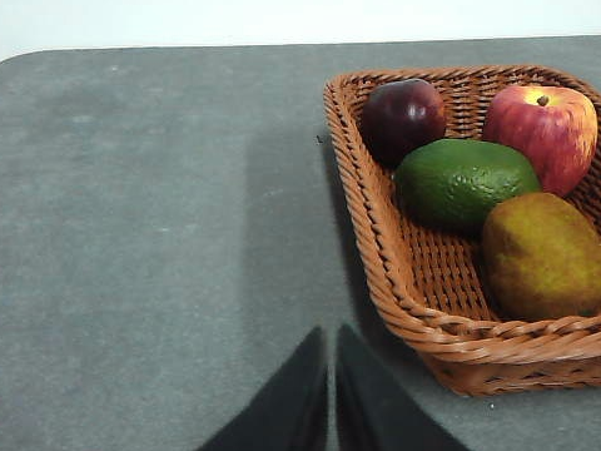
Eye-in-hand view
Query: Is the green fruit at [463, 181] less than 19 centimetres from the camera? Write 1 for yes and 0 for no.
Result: 0
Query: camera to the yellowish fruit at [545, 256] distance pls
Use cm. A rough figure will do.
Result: approximately 26 centimetres
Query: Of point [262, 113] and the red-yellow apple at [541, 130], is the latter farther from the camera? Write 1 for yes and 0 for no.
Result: 0
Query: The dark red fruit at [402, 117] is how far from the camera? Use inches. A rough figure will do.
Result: approximately 15 inches
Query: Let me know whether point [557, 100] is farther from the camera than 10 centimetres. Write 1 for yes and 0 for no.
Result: 1
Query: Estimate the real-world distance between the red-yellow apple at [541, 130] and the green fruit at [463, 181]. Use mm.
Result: approximately 66 millimetres
